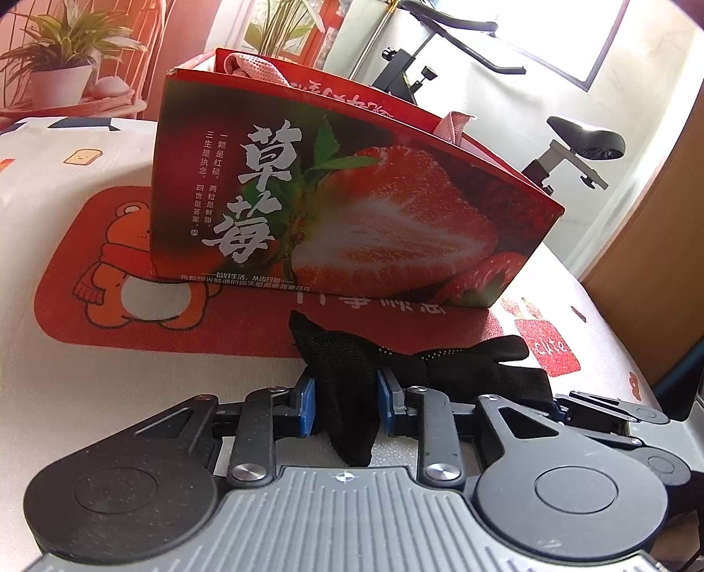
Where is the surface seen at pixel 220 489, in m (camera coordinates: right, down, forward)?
(-0.025, 0.039, 0.055)

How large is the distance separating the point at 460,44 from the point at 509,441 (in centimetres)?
136.0

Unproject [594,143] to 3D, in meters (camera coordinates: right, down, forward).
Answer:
(0.636, -0.391, 0.588)

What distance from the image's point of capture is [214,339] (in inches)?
7.00

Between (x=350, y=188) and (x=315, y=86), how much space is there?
22.9 cm

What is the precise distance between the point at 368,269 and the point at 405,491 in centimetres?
18.7

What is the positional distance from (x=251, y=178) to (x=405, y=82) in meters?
1.047

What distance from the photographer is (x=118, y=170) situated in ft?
0.851

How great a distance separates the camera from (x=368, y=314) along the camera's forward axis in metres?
0.245

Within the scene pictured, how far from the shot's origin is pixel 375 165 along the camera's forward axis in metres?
0.173

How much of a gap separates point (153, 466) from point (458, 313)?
27.8cm

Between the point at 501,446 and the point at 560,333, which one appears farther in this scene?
the point at 560,333

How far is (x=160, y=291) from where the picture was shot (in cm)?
18.5

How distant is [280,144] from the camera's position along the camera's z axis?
151 millimetres

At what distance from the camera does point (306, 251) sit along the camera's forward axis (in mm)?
207

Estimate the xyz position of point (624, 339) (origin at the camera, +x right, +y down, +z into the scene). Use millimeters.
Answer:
(555, 84, 475)

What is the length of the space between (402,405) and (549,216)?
0.758 ft

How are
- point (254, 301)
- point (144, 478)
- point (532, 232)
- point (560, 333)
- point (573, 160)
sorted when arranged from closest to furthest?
point (144, 478)
point (254, 301)
point (532, 232)
point (560, 333)
point (573, 160)

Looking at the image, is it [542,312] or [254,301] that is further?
[542,312]

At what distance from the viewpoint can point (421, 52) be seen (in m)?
1.083

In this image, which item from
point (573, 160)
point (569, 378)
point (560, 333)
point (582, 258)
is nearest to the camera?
point (569, 378)

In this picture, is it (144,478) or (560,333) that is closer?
(144,478)

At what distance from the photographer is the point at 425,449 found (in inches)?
2.69
